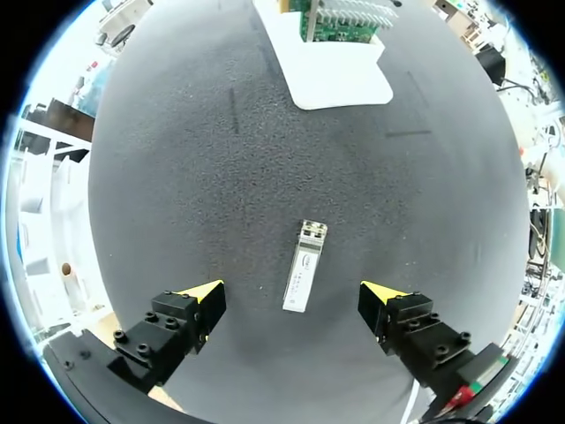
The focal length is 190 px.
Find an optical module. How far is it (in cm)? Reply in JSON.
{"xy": [303, 264], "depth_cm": 10.5}
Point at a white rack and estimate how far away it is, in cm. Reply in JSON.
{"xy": [340, 80], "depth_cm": 10.8}
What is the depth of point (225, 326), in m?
0.112
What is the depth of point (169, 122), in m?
0.110
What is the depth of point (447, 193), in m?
0.115
